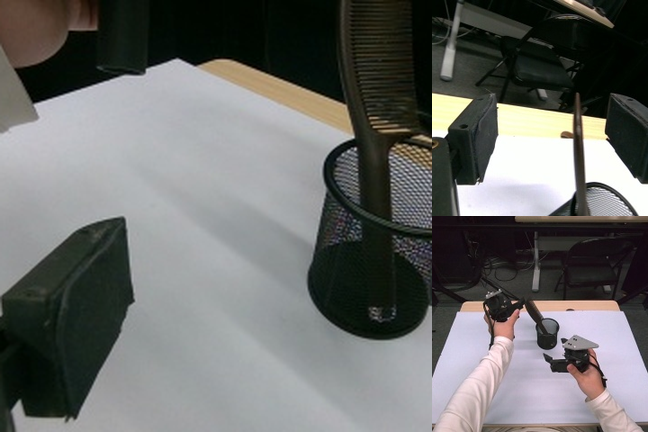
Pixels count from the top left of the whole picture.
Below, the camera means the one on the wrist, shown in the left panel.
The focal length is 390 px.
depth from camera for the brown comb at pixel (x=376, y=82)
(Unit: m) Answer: Depth: 0.22 meters.
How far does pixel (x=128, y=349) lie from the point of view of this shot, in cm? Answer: About 24 centimeters from the camera.
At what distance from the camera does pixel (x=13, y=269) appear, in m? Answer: It's about 0.29 meters away.
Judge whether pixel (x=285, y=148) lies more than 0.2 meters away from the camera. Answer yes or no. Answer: yes
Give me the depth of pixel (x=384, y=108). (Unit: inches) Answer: Looks like 9 inches.
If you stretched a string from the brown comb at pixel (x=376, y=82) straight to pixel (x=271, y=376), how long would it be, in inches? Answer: Approximately 7 inches.
